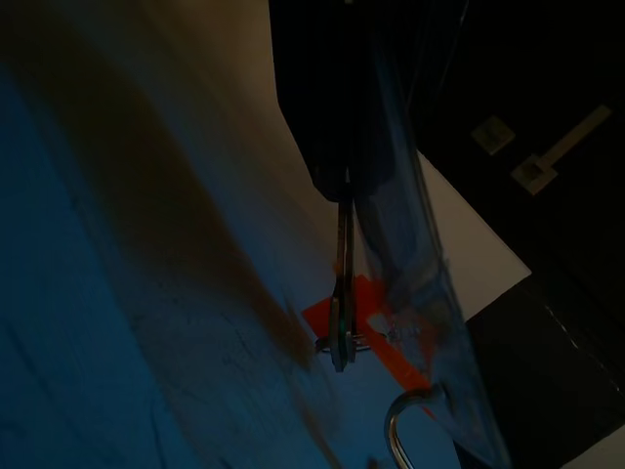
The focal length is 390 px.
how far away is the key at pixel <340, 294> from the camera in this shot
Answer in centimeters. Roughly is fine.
Close to 10 centimeters.
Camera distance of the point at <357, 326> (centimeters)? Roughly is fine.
The camera is 10 centimeters from the point at <357, 326>.
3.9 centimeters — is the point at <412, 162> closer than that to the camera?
no
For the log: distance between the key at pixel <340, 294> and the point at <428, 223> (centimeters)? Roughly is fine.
Straight line: 4 centimeters.
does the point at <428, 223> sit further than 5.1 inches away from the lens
no
